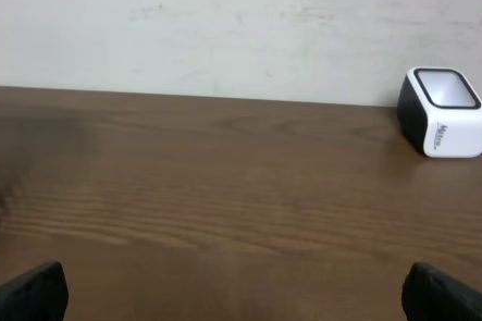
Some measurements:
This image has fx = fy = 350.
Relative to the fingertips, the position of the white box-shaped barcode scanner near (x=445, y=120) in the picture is higher.
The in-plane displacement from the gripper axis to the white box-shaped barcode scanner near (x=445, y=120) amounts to 26.4 centimetres right and 7.9 centimetres down.
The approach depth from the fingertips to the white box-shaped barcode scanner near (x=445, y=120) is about 34.5 centimetres.
